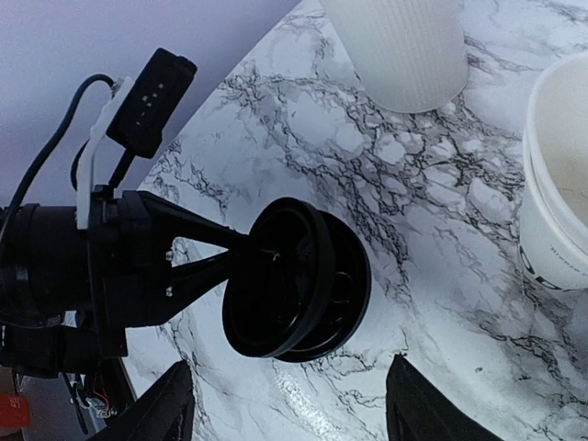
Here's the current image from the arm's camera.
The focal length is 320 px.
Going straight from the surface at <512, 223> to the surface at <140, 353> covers 15.0 inches.
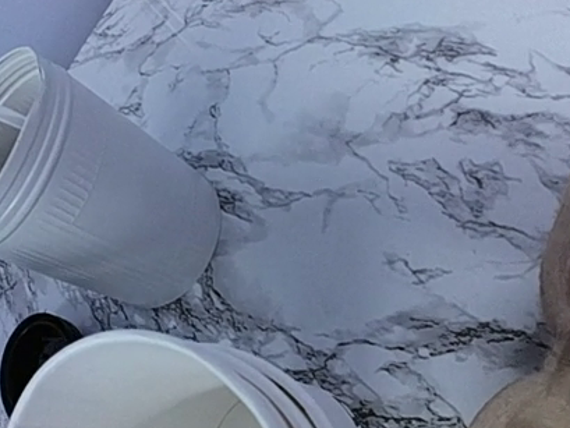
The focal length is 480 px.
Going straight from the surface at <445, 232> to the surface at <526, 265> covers 1.9 inches.
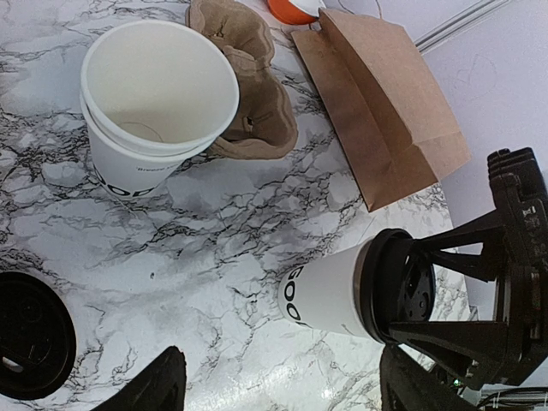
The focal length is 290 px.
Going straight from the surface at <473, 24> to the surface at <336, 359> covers 32.8 inches.
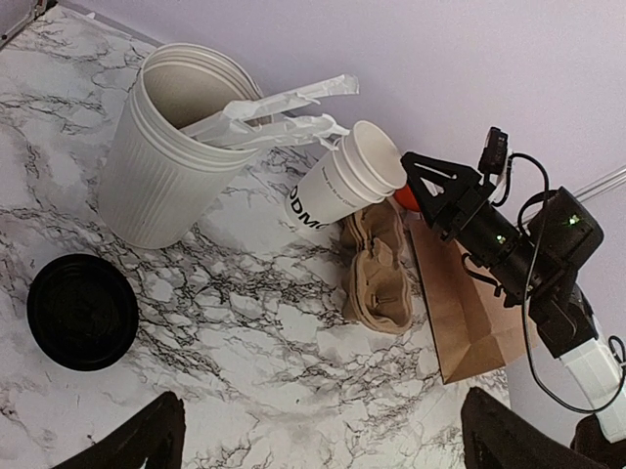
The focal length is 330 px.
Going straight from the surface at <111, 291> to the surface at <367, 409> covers 12.6 inches.
